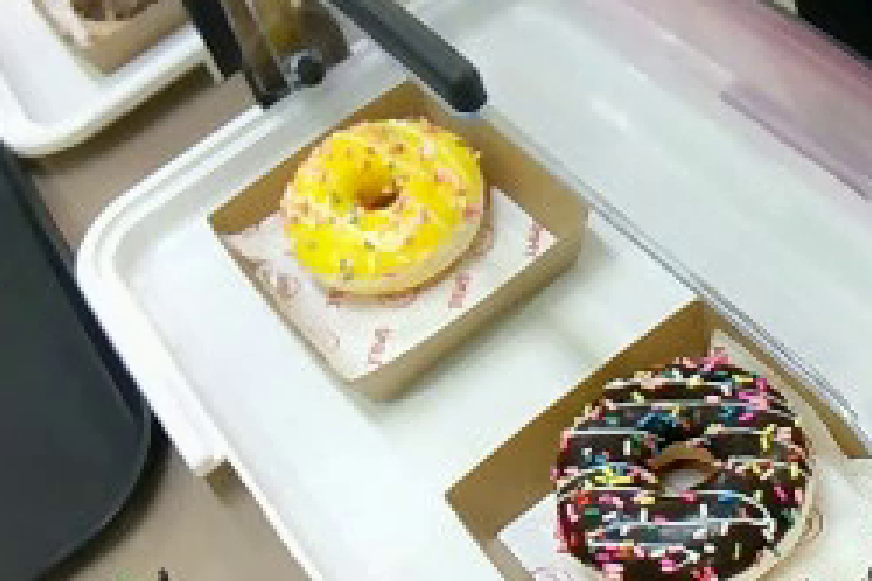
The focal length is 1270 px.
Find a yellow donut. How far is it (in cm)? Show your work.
Location: (383, 201)
Edge pixels: (281, 206), (485, 206)
Apparent size = 485 − 281 = 204 px
Real size ≈ 9.5 cm
Distance from the camera = focal length × real size ÷ apparent size = 1270 × 9.5 ÷ 204 = 59.1 cm
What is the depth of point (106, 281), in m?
0.58
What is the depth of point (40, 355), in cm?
59.4
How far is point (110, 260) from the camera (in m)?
0.60
